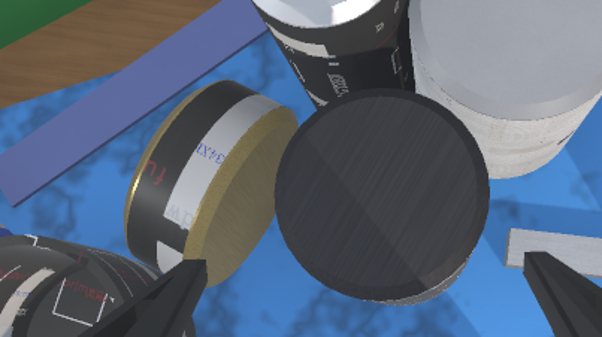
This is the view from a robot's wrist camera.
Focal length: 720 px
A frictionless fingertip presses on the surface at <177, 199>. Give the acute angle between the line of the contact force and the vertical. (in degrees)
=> Approximately 17 degrees.
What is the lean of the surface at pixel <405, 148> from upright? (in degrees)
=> Approximately 90 degrees.
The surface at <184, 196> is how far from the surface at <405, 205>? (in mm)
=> Approximately 91 mm.
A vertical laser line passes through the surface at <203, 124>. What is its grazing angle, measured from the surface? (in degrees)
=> Approximately 67 degrees.
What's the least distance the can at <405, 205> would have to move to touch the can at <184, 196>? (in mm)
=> Approximately 23 mm.
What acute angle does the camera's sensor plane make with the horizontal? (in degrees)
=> Approximately 16 degrees.
